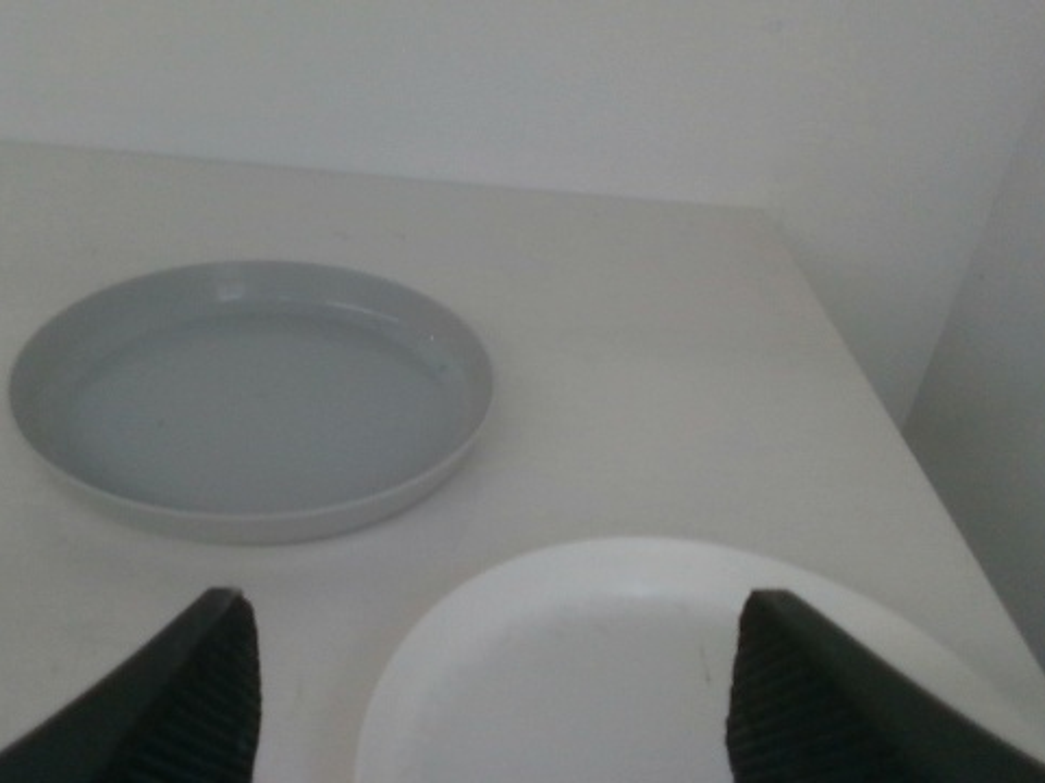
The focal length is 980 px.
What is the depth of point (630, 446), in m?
0.414
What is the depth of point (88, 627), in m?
0.306
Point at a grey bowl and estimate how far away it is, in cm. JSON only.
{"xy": [249, 394], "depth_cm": 41.3}
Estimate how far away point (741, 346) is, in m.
0.493
